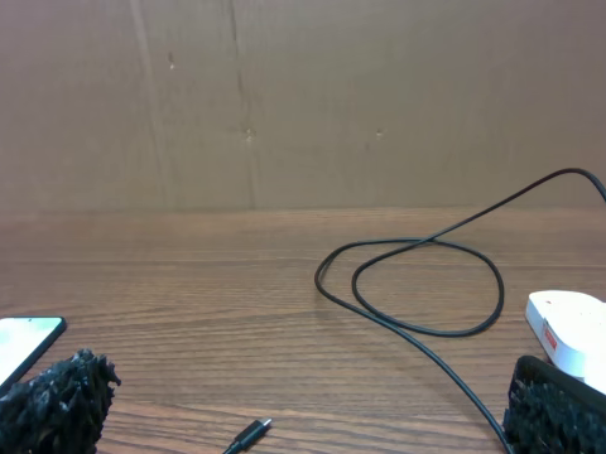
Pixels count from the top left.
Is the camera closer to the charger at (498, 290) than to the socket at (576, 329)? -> no
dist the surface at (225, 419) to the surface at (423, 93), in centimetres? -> about 46 cm
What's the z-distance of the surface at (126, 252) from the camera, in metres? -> about 0.55 m
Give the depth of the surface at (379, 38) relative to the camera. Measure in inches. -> about 21 in
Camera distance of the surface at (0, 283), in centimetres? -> about 51 cm
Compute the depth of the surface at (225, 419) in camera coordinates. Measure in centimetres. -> about 30 cm
